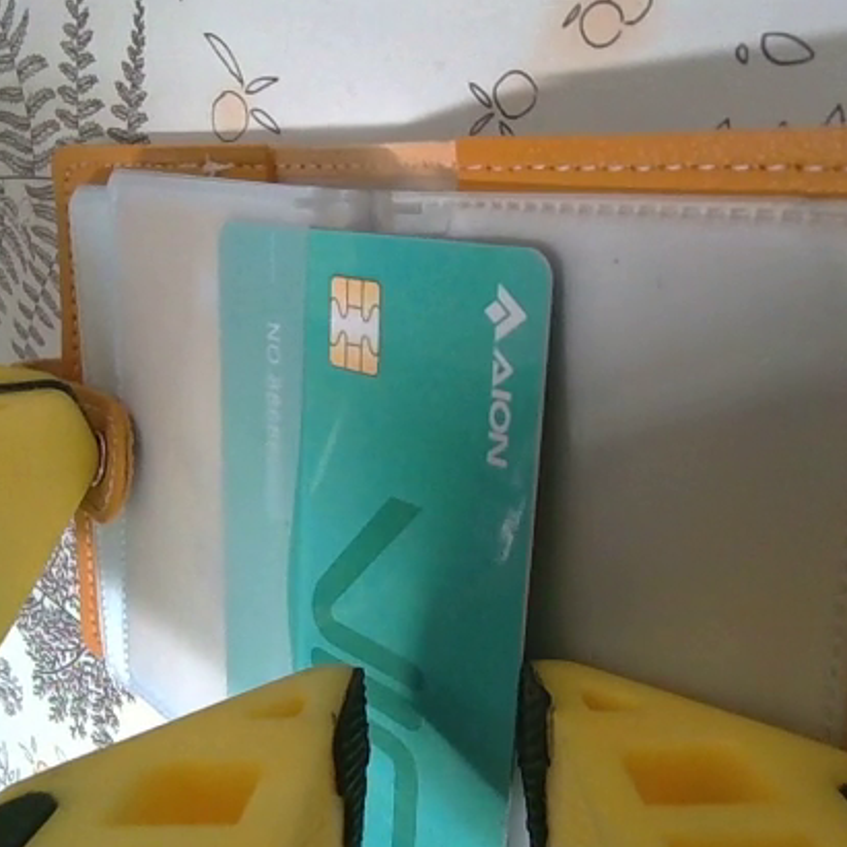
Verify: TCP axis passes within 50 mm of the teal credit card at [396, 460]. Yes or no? Yes.
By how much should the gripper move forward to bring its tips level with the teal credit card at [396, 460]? Approximately 1.6 cm.
